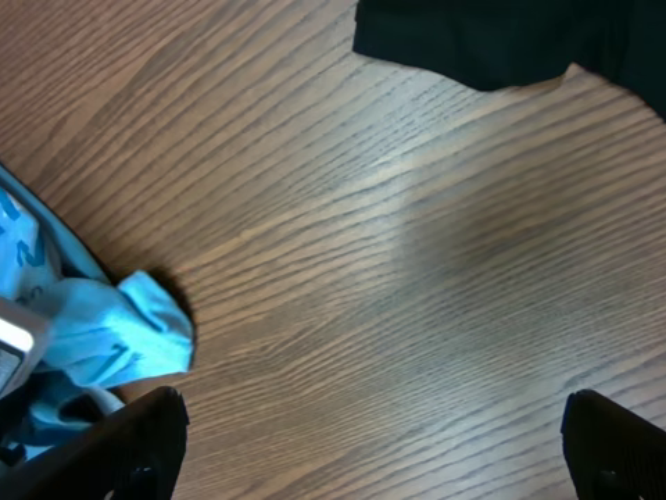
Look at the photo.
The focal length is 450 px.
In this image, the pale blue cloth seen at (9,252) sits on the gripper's left.
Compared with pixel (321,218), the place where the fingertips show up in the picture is lower.
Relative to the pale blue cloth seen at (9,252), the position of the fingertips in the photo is lower.
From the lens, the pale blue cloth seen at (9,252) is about 29.8 cm away.
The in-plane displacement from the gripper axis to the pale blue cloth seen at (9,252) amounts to 24.6 cm to the left and 5.5 cm down.
